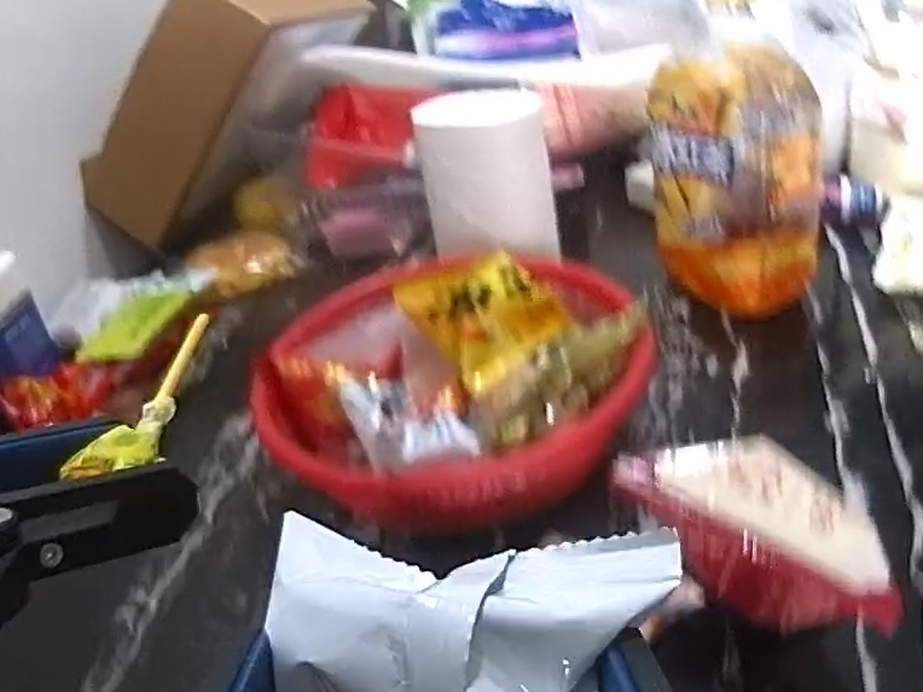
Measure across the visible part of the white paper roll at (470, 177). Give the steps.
Actual span ≈ 7.3 cm
Edge pixels: (423, 184), (550, 167)
Span in pixels = sqrt((550 - 423)^2 + (184 - 167)^2) = 128 px
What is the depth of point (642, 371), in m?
0.287
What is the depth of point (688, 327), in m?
0.409
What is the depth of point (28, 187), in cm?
52.0
